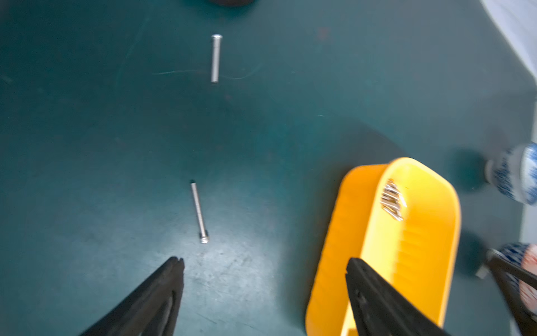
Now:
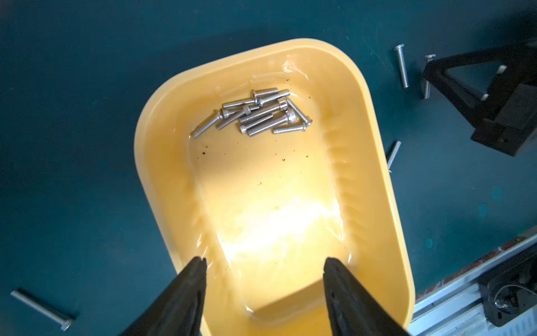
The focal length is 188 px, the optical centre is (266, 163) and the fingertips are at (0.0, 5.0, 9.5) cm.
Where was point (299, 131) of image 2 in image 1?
[393, 217]
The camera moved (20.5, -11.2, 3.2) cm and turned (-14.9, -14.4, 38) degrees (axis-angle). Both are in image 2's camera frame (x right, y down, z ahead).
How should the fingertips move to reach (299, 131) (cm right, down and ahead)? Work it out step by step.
Match in image 1: (393, 217)
Lens distortion: small
Corrected for the turn = (393, 217) rotated by (14.9, 14.4, -38) degrees = (471, 45)
Disparity in x = 471 - 299 = 172 px
Pixels from centre = 471 - 266 = 205 px
Depth = (focal length · move right - pixels from centre · move ahead) / disparity = (188 · 20.5 - 205 · 3.2) / 172 = (3854 - 656) / 172 = 3198 / 172 = 18.6 cm
Right of the camera ≈ 3.3 cm
Down from the camera ≈ -3.0 cm
Offset = (right, down, depth) - fingertips = (3.3, -3.0, 18.6) - (0.0, 5.0, 9.5) = (3.3, -8.0, 9.1) cm
Between the fingers? no
